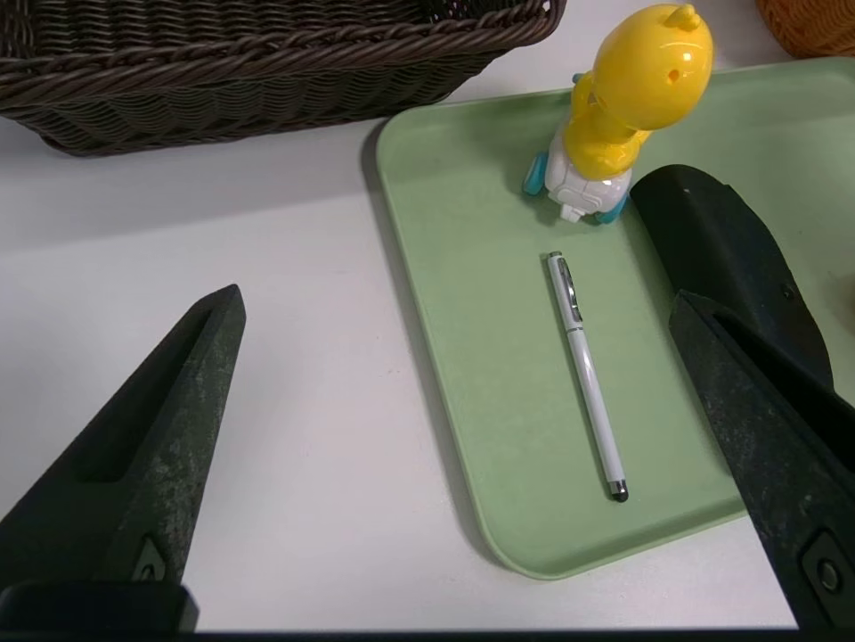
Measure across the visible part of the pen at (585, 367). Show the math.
Real span ≈ 13.9 cm
Endpoints: (553, 251), (622, 501)
Span in the image = √((622 - 553)² + (501 - 251)²) = 259 px
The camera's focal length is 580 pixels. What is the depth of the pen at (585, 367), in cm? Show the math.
Distance from the camera = focal length · real span / span in the image = 580 · 13.9 / 259 = 31.1 cm
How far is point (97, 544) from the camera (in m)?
0.064
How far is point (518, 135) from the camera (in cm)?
35.8
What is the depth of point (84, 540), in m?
0.064
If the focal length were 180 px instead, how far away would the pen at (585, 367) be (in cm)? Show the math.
Distance from the camera = focal length · real span / span in the image = 180 · 13.9 / 259 = 9.7 cm
